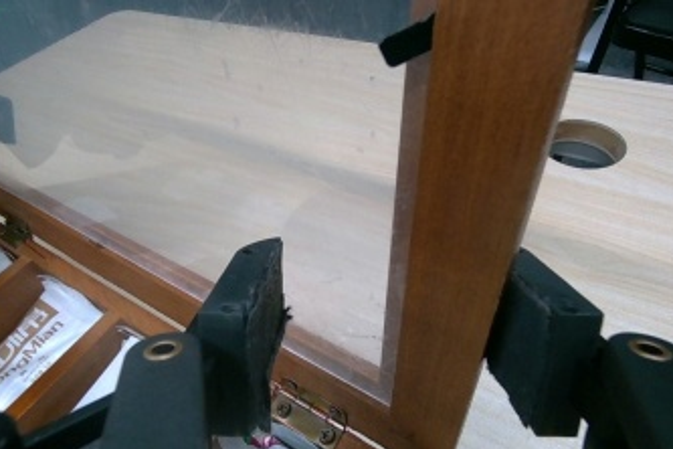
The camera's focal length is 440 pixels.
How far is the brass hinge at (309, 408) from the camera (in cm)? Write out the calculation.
True size ≈ 1.2 cm
Edge pixels: (296, 430), (317, 395)
Apparent size = sqrt((317 - 296)^2 + (430 - 395)^2) = 41 px
Distance = focal length * true size / apparent size = 440 * 1.2 / 41 = 12.9 cm
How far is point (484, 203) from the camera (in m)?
0.064
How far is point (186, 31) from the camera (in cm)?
8.8
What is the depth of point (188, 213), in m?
0.130
